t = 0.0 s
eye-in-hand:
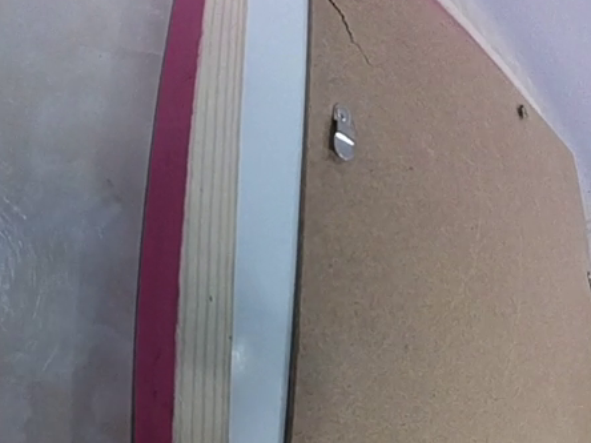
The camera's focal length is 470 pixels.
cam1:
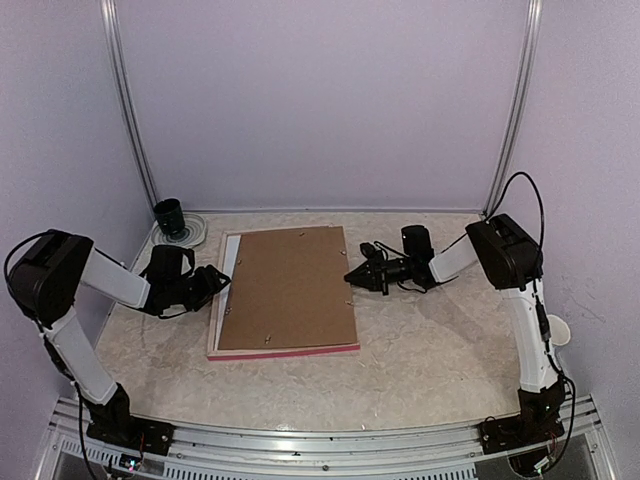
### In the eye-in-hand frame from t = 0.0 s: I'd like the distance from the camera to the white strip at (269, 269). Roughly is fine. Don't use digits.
one hundred twenty-eight millimetres

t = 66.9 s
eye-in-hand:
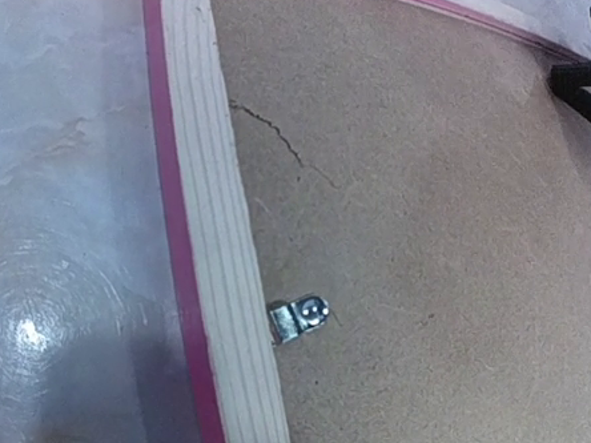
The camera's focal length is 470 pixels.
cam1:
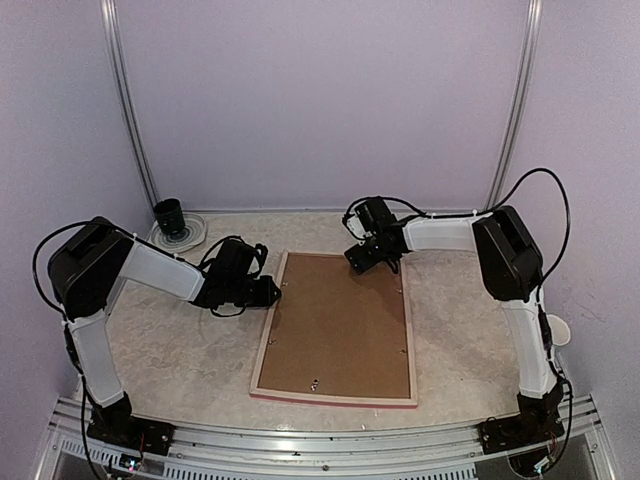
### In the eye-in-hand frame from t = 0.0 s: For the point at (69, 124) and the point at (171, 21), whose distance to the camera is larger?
the point at (171, 21)

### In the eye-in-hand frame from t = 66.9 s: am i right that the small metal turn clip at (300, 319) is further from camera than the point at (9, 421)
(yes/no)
yes

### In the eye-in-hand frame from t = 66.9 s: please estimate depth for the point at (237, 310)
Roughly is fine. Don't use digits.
ninety-eight millimetres

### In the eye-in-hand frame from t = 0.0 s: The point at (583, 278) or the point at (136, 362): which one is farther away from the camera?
the point at (583, 278)

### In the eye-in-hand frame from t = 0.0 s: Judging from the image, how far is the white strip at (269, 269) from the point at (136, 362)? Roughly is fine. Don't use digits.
forty-five millimetres

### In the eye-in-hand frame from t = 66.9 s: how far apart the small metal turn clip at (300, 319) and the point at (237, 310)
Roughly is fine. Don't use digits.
nineteen millimetres

